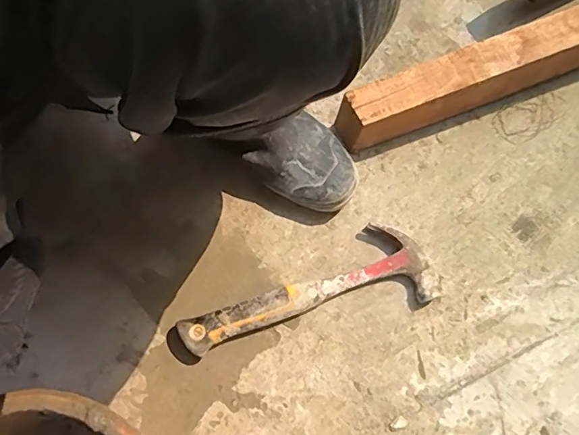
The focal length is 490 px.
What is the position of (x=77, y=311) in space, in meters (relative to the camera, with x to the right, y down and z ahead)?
(-0.228, 0.101, 0.521)

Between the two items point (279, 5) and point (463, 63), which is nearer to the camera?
point (279, 5)

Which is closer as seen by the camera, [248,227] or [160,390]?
[160,390]

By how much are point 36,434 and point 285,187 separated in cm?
32.6

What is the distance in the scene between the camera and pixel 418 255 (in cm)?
53.5

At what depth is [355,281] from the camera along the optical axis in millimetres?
530

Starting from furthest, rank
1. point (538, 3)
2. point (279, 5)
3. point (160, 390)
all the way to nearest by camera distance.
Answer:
1. point (538, 3)
2. point (160, 390)
3. point (279, 5)

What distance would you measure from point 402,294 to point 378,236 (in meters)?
0.070

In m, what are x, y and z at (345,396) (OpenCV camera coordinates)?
(0.060, 0.189, 0.512)

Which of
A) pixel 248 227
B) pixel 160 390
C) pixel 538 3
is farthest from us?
pixel 538 3

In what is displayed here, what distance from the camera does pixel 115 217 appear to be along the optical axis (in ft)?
1.825

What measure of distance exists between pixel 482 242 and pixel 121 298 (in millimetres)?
413

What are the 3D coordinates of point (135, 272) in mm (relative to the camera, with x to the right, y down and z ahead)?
(-170, 61, 535)

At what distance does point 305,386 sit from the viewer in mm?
513

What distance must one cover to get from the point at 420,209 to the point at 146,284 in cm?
32.6

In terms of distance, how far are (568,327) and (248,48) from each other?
537 millimetres

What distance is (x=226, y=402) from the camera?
0.502 m

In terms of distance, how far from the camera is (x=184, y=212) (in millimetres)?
561

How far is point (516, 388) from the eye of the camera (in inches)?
20.54

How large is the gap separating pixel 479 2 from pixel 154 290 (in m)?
0.572

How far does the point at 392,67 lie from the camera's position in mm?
634

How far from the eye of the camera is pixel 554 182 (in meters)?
0.590

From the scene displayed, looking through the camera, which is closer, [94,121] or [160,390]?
[160,390]
